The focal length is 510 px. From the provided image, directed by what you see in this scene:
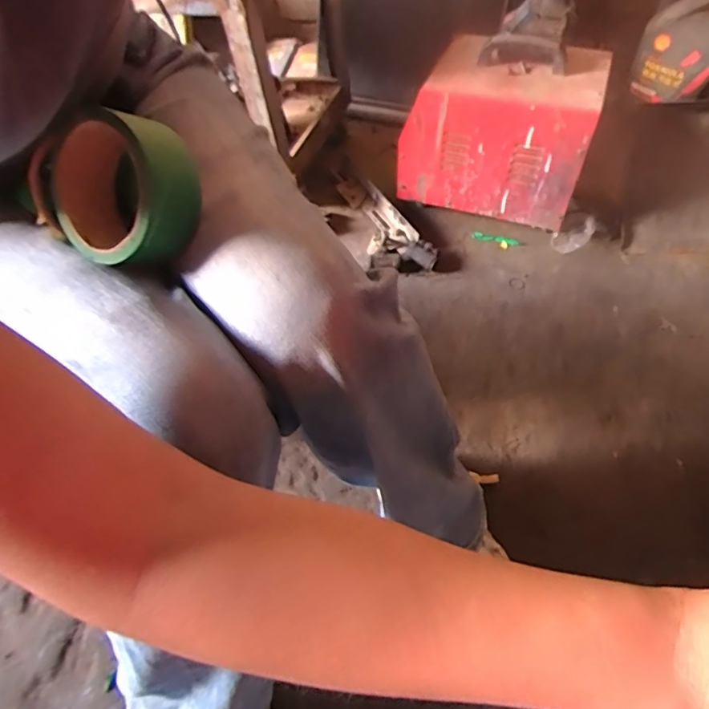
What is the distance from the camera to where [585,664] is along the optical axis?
194 millimetres

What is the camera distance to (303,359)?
12.67 inches

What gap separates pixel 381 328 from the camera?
0.34 meters

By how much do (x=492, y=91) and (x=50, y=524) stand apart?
0.92m

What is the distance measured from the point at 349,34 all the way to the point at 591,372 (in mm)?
922

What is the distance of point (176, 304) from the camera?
33.2cm

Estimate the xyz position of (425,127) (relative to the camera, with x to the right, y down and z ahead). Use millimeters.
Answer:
(131, -419, 943)

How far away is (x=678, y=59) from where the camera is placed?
41.36 inches

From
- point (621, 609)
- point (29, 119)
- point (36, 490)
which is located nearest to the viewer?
point (36, 490)

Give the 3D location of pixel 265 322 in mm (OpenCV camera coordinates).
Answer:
(-54, -20, 314)

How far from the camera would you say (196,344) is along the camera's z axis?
303 mm

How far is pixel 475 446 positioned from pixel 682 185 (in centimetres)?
66.1

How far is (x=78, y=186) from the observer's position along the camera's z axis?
0.34 meters

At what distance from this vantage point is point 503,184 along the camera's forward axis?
94.9 centimetres

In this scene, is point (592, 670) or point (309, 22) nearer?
point (592, 670)

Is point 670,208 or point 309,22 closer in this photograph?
point 670,208

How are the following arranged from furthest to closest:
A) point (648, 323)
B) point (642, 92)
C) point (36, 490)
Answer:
1. point (642, 92)
2. point (648, 323)
3. point (36, 490)

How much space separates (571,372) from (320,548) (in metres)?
0.74

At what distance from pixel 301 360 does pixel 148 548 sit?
152mm

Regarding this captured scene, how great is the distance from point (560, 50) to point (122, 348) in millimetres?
894

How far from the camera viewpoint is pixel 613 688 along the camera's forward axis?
0.19m

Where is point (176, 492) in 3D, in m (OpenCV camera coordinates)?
(-0.076, 0.058, 0.218)

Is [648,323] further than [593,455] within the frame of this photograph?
Yes
